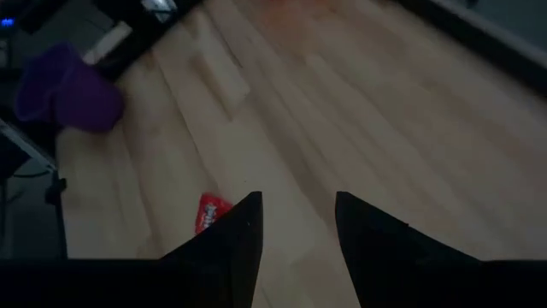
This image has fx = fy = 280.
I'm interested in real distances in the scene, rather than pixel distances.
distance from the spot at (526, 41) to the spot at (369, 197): 25.2 centimeters
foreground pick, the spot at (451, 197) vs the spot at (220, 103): the spot at (451, 197)
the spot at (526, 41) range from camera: 31.8 centimeters
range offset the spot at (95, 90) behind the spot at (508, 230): 25.4 centimeters
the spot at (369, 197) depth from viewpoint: 33.9 centimeters
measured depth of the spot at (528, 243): 26.6 centimeters
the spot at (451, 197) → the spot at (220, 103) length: 37.1 centimeters
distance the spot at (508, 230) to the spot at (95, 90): 66.1 centimeters
